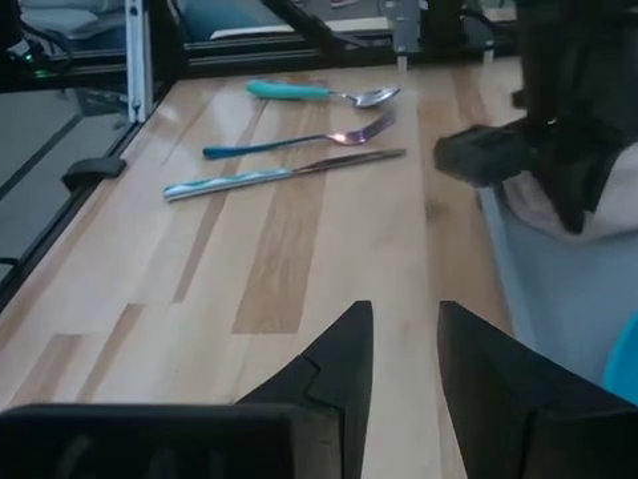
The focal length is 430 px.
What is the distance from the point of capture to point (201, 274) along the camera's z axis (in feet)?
1.111

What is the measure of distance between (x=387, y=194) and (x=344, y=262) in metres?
0.084

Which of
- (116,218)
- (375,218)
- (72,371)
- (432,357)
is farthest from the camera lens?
(116,218)

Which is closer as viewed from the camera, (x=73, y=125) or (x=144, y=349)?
(x=144, y=349)

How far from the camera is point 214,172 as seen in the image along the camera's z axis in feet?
1.424

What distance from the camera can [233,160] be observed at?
445 millimetres

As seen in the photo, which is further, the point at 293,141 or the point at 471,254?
the point at 293,141

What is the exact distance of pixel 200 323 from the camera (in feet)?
1.002

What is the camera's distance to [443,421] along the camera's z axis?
22.9 centimetres

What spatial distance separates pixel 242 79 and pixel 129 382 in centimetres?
42.4

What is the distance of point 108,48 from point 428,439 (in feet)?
2.262

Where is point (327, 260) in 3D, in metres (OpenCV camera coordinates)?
(0.007, 0.016, 0.328)

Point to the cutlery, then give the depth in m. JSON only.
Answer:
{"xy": [295, 140], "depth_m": 0.452}

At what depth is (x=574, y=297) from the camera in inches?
10.46

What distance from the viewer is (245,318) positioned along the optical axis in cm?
30.2

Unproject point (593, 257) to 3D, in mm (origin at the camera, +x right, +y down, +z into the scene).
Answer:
(193, 13, 284)

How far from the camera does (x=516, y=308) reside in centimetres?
25.3

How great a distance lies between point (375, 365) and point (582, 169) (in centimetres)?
18.0
